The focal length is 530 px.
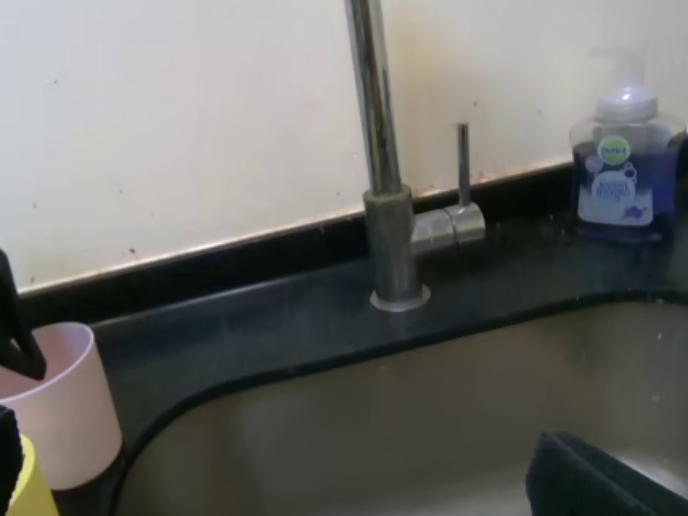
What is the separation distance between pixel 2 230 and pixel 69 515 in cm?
27.3

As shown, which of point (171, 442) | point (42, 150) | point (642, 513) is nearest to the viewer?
point (642, 513)

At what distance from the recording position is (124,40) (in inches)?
15.55

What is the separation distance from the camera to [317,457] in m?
0.366

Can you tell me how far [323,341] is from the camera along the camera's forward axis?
37.7 cm

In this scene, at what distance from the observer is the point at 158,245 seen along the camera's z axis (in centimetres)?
45.7

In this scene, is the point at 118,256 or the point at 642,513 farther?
the point at 118,256

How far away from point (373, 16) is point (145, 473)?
12.41 inches

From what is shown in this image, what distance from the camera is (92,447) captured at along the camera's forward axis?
28.6cm

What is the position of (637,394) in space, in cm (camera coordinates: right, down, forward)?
(19.8, 9.3, 38.6)

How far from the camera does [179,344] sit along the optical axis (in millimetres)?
400

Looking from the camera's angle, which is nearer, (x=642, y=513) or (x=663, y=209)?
(x=642, y=513)

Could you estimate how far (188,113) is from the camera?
0.424 meters

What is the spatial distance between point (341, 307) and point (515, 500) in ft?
0.573

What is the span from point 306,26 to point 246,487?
34.9cm

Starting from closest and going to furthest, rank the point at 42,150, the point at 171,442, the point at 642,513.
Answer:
the point at 642,513
the point at 171,442
the point at 42,150

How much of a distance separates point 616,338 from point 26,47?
48.5 cm

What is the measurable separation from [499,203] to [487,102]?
3.52 inches

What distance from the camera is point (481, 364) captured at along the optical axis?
0.374m

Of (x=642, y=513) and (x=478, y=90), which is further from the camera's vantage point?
(x=478, y=90)

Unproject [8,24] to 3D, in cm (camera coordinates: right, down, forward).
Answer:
(-25.7, -18.0, 37.4)

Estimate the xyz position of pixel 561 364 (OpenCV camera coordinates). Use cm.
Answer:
(14.9, 7.4, 38.6)

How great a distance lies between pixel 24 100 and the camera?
395 millimetres
